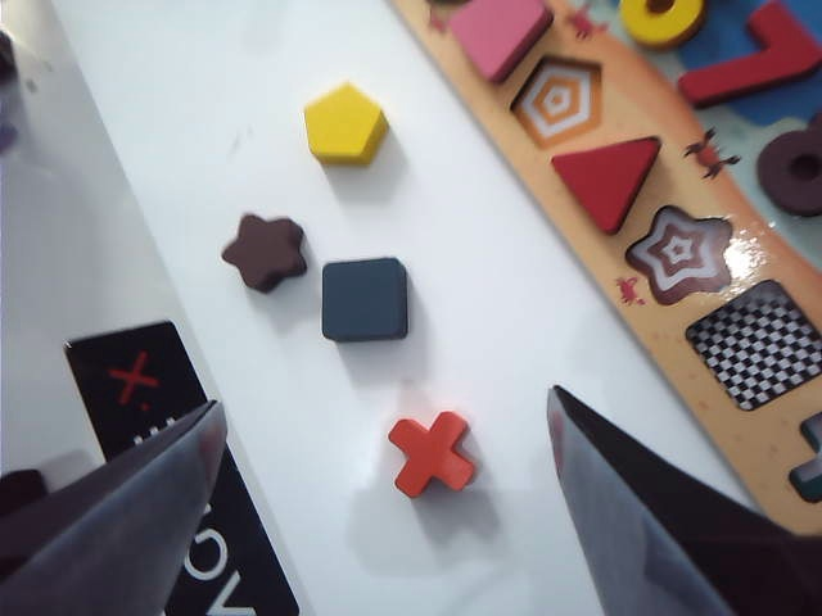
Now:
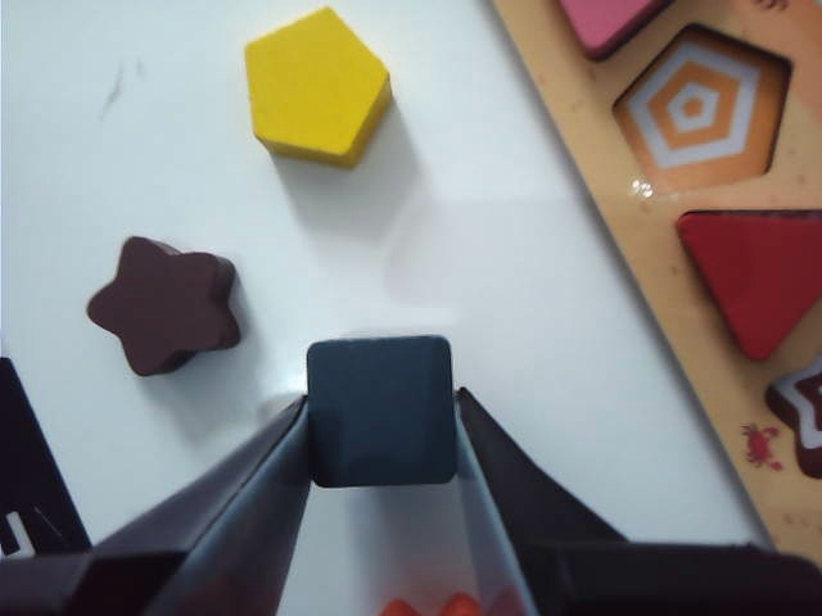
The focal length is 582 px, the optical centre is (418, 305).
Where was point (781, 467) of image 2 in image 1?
[644, 302]
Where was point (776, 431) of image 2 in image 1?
[636, 279]
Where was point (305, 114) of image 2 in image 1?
[337, 135]
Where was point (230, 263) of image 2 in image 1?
[300, 227]
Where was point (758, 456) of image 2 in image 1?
[628, 297]
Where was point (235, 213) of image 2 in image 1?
[302, 201]
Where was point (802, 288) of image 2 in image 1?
[624, 183]
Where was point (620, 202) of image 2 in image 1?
[522, 158]
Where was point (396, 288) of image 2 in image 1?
[398, 230]
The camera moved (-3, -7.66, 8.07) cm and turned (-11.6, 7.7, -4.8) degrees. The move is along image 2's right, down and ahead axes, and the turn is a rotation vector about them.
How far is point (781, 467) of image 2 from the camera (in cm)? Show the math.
Same point in image 1: (644, 302)
Lens distortion: small
With the camera's turn undone = (644, 302) rotated by (11.6, -7.7, 4.8) degrees = (565, 201)
Shift in y = 201 − 467 = -266 px
Pixels from centre = 201 − 305 = -104 px
Depth = (focal length × move down − pixels from centre × move ahead) / shift = (582 × (-7.66) − (-104) × 8.07) / (-266) = (-4458.12 − (-839.28)) / (-266) = -3618.84 / (-266) = 13.6 cm
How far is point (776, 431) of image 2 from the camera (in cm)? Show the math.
Same point in image 1: (636, 279)
Lens distortion: small
With the camera's turn undone = (636, 279) rotated by (11.6, -7.7, 4.8) degrees = (561, 177)
Shift in y = 177 − 431 = -254 px
Pixels from centre = 177 − 305 = -128 px
Depth = (focal length × move down − pixels from centre × move ahead) / shift = (582 × (-7.66) − (-128) × 8.07) / (-254) = (-4458.12 − (-1032.96)) / (-254) = -3425.16 / (-254) = 13.5 cm
